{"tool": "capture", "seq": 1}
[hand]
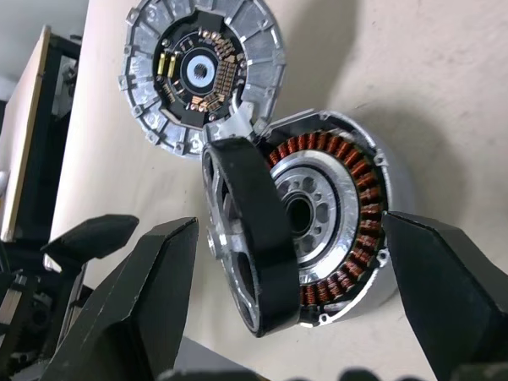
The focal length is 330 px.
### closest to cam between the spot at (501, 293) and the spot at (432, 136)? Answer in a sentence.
The spot at (501, 293) is closer to the camera.

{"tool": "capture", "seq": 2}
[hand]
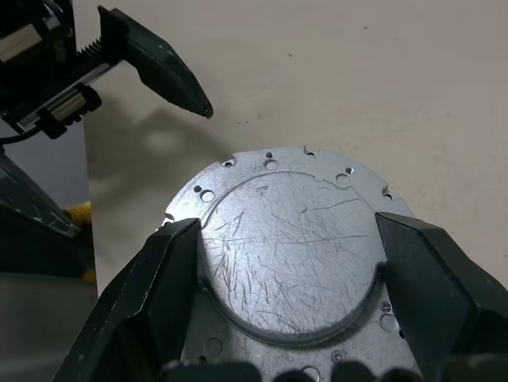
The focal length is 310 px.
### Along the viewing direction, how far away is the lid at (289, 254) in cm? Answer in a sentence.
The camera is 9.5 cm from the lid at (289, 254).

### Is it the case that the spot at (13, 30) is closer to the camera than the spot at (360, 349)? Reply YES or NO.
NO

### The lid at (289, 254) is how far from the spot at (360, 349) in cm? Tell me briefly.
About 3.1 cm.

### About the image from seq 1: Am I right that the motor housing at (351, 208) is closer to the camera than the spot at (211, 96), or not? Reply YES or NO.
YES

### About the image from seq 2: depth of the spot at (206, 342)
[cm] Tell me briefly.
8.6 cm, roughly.

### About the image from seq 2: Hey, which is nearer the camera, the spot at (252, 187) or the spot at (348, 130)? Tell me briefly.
The spot at (252, 187), by the look of it.

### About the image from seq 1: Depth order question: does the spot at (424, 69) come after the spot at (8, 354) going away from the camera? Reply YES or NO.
NO

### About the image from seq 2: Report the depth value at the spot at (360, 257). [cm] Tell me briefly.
Roughly 9.4 cm from the viewpoint.

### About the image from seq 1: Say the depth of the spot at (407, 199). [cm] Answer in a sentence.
It's roughly 12.8 cm from the lens.

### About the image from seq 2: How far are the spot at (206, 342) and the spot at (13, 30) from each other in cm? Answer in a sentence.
My estimate is 13.5 cm.

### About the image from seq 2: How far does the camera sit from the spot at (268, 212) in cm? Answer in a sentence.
Its depth is about 10.3 cm.

